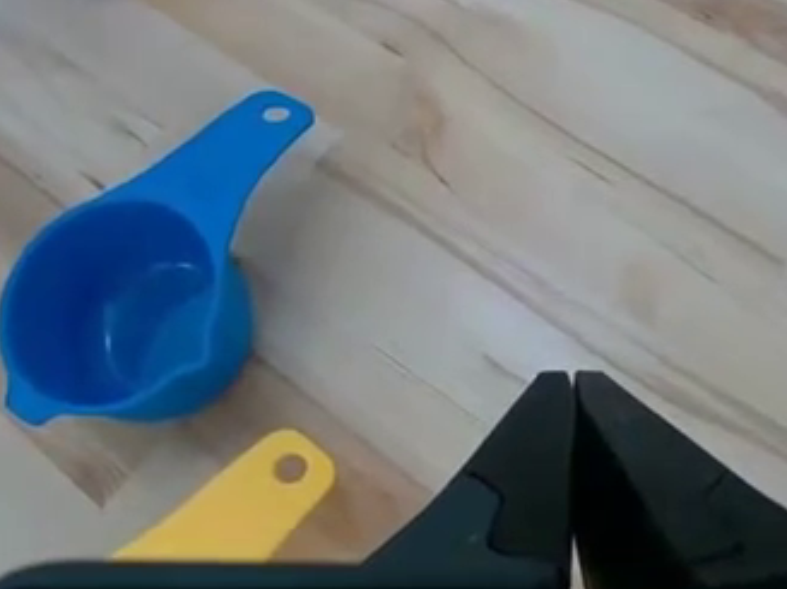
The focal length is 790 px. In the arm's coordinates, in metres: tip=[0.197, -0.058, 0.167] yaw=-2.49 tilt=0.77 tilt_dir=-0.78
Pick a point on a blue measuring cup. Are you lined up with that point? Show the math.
Blue measuring cup: pixel (128, 308)
Going straight down, the gripper lands at: (597, 526)
Error right in the image ≈ -0.184 m
Error up in the image ≈ 0.085 m
Image right, in the arm's axes = (cos(yaw), sin(yaw)) = (cos(-2.49), sin(-2.49)) = (-0.795, -0.606)
Image up, in the arm's axes = (-sin(yaw), cos(yaw)) = (0.606, -0.795)
Move = error right · image right + error up · image up = -0.184 · (-0.795, -0.606) + 0.085 · (0.606, -0.795) = (0.198, 0.044) m
New position = tip + move = (0.197, -0.058) + (0.198, 0.044) = (0.395, -0.014) m
Distance to move = √(0.198² + 0.044²) = 0.203 m
Lined up (within 0.02 m)? 0.203 ≥ 0.02, so no
